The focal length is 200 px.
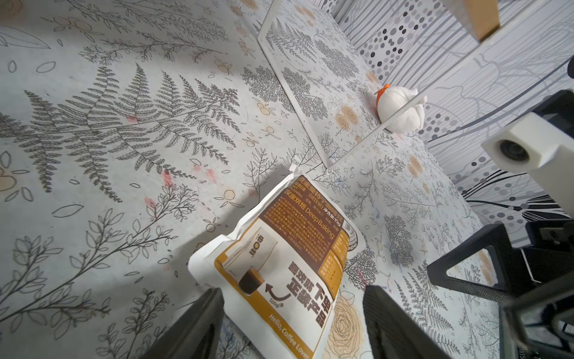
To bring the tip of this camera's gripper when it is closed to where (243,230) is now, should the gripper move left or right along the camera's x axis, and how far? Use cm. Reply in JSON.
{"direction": "left", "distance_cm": 3.0}

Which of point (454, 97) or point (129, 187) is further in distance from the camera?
point (454, 97)

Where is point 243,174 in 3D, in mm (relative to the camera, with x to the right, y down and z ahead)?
(-39, -4, 169)

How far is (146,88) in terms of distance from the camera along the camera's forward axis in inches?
6.13

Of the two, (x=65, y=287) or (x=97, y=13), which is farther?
(x=97, y=13)

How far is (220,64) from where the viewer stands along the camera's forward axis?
21.7 cm

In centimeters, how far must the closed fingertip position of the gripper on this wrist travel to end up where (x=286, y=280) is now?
2.9

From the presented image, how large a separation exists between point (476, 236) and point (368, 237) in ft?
0.308

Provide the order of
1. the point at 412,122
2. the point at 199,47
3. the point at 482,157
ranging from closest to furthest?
the point at 199,47
the point at 412,122
the point at 482,157

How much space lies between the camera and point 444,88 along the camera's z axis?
517 millimetres

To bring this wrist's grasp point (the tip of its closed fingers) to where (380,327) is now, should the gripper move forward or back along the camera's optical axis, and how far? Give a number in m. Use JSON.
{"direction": "back", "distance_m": 0.018}

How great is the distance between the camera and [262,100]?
22.9 cm

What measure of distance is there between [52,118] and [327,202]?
0.181m

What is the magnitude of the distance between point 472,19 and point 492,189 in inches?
22.53

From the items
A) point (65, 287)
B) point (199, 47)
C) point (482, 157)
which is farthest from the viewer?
point (482, 157)

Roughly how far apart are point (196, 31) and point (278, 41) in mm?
142

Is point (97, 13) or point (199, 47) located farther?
point (199, 47)

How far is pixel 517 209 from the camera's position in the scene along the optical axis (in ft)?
1.581

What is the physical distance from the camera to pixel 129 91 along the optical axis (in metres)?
0.147

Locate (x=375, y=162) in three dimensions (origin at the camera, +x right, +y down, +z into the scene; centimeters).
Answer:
(13.3, -2.6, 31.7)

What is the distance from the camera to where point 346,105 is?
1.163 feet

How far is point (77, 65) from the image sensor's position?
5.32 inches

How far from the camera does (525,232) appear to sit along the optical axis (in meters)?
0.483

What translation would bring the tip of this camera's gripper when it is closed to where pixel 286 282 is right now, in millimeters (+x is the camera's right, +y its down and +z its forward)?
(-3, 8, 28)

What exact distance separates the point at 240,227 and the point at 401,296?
0.185m

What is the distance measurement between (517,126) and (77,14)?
0.331 meters

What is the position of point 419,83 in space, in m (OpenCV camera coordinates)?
(0.350, -0.246, 0.548)
